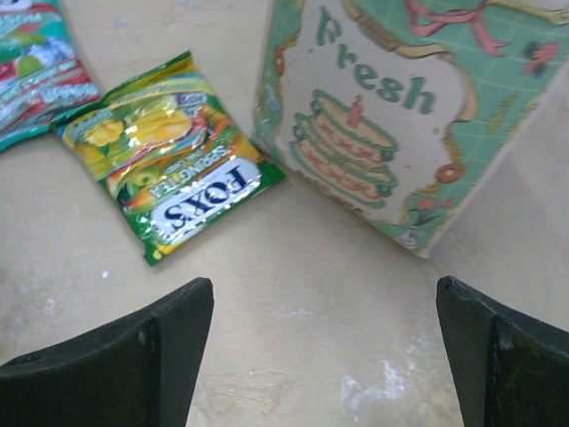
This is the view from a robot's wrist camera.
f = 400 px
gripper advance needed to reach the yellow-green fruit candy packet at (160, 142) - 0.20 metres.
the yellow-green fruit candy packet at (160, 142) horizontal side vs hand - Left.
